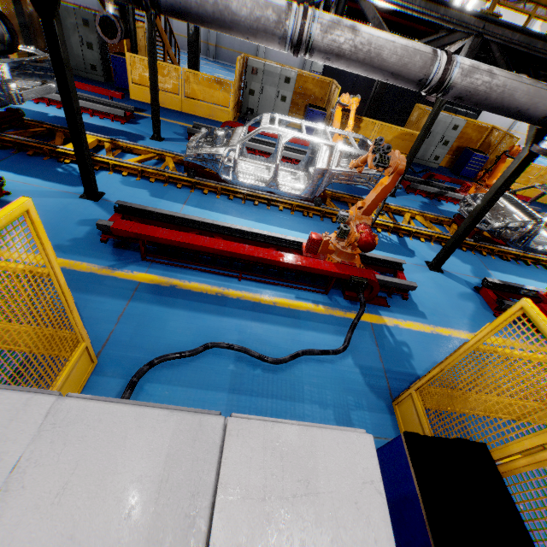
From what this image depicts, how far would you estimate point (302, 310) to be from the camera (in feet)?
15.6

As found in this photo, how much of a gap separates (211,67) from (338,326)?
2322 cm

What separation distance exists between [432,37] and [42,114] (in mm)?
10140

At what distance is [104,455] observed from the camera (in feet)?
3.34

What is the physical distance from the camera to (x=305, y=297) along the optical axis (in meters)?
5.00

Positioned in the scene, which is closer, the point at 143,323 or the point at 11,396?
the point at 11,396

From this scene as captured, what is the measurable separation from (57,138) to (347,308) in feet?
26.9

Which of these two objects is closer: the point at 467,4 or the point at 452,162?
the point at 452,162

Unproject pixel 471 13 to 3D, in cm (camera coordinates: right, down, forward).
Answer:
(266, -350, 368)

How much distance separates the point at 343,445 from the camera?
1.23 metres

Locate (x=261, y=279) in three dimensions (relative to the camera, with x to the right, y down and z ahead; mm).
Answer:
(-215, 119, 5090)

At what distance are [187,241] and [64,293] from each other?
85.4 inches

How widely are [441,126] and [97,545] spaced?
16103mm

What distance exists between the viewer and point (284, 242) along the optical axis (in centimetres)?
568

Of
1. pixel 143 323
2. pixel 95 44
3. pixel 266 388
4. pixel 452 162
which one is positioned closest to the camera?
pixel 266 388

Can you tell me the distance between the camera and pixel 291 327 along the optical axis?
175 inches

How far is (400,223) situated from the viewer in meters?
7.56

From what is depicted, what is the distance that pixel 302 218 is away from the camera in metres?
7.10

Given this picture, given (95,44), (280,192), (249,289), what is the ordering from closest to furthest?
(249,289), (280,192), (95,44)

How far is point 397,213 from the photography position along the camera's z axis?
8461mm

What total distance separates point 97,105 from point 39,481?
1082 centimetres

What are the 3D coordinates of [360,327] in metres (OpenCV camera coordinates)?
(1.51, 0.95, 4.77)

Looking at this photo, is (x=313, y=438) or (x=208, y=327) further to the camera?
(x=208, y=327)
